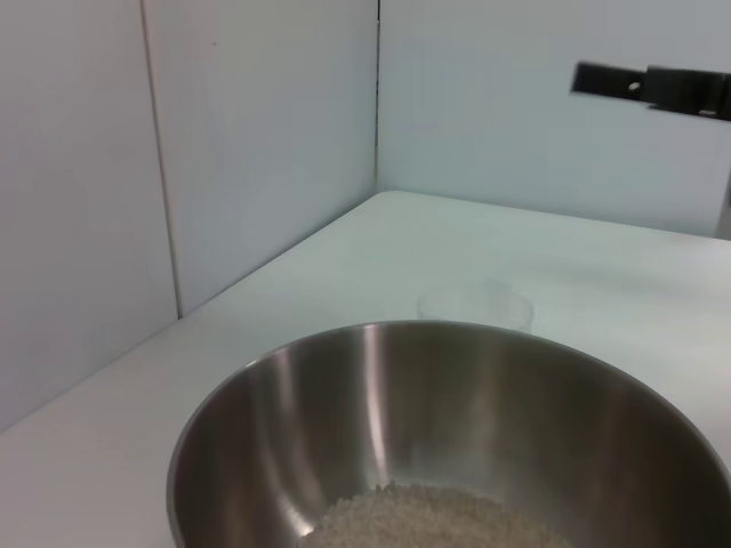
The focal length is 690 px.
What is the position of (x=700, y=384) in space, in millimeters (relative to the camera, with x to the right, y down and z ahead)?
(237, 74, 487)

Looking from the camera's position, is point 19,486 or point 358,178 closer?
point 19,486

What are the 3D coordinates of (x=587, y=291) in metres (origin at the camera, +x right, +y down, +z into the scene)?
(0.203, 0.013, 0.618)

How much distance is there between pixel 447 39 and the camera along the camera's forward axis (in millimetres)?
785

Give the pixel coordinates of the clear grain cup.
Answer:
(478,306)

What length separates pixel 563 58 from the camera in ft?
2.425

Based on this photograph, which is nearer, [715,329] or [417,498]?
[417,498]

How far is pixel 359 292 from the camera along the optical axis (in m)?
0.618

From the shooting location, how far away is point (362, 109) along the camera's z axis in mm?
812

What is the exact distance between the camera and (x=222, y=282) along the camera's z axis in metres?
0.618

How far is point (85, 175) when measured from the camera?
0.455 metres

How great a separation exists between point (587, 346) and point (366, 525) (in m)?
0.252

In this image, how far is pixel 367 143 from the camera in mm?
845

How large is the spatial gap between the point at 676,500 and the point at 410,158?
0.615m

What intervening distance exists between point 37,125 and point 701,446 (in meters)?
0.388

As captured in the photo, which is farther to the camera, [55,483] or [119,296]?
[119,296]

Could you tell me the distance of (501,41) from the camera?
76.0cm

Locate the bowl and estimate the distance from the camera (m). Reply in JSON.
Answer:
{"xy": [377, 422], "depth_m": 0.391}

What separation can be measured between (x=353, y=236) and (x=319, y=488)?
0.400 metres
